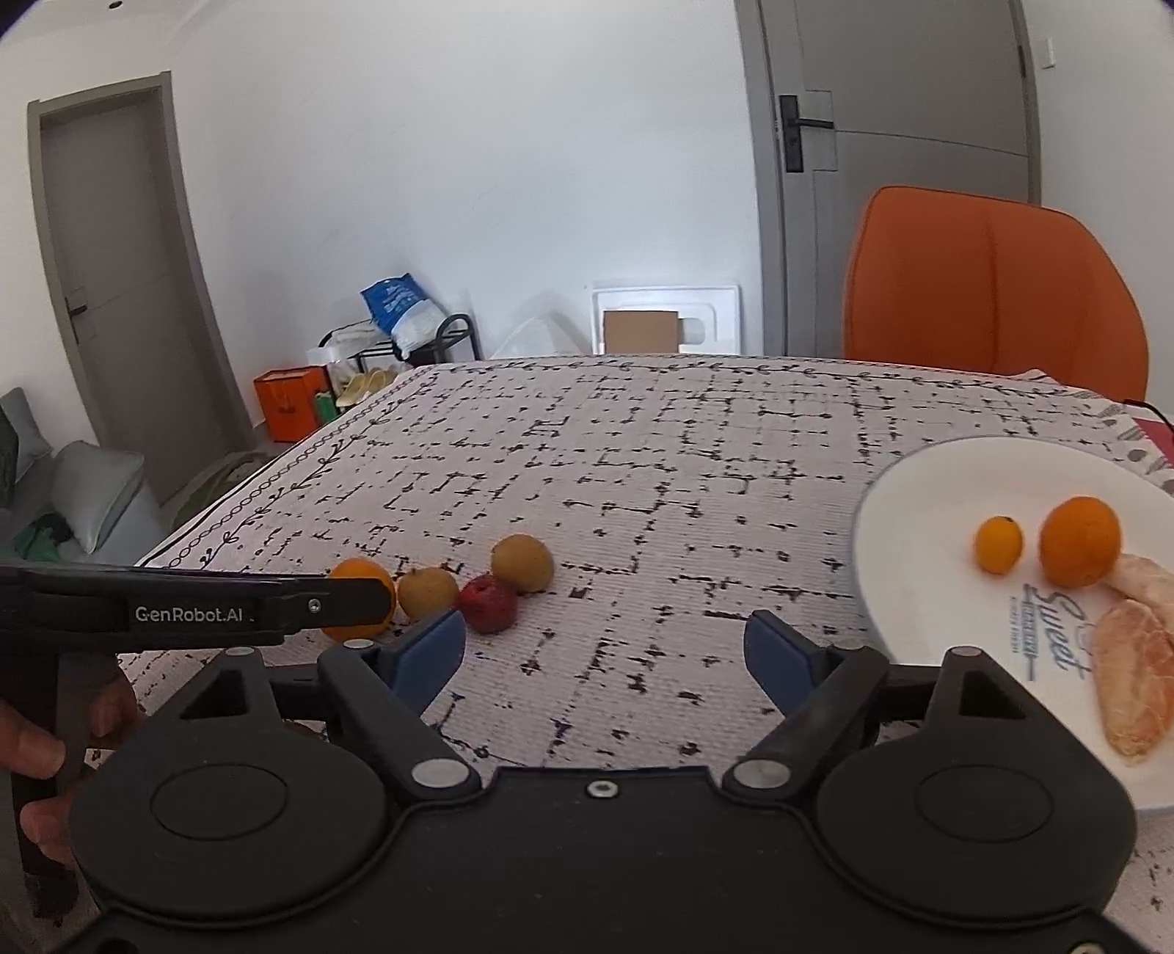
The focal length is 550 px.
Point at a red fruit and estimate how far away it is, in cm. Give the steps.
Location: (486, 604)
Edge pixels: (473, 579), (504, 630)
Size in pixels = √((504 - 473)² + (630 - 579)²) = 60 px
Actual size ≈ 2.5 cm
Distance = focal length · actual size / size in pixels = 550 · 2.5 / 60 = 22.9 cm
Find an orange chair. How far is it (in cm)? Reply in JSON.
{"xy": [991, 294], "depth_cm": 56.5}
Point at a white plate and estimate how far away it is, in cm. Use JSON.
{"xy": [940, 500], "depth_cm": 21.5}
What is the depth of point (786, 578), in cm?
22.4
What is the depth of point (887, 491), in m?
0.209
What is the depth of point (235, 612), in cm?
13.2
